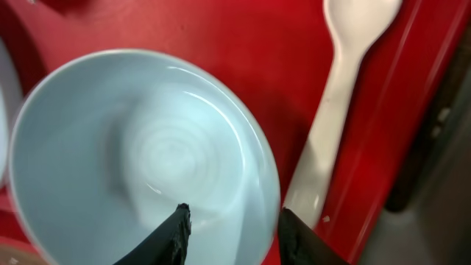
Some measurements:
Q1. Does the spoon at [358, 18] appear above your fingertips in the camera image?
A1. Yes.

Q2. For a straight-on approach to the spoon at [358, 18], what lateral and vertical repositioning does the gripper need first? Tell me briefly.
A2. Adjust 2.3 inches right and 2.9 inches up.

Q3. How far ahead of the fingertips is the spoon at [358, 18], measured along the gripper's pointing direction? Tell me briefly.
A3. 2.1 inches from the fingertips.

